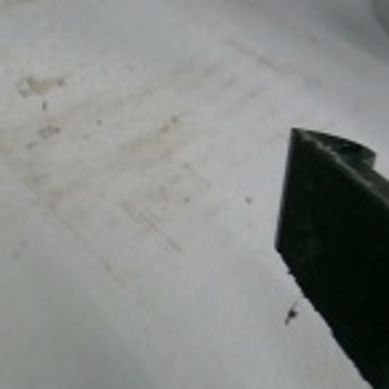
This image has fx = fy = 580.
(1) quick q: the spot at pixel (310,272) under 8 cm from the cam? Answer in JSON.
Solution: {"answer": false}
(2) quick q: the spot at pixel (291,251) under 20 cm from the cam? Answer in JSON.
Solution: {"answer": true}
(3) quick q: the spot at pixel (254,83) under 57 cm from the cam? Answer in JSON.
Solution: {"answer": true}
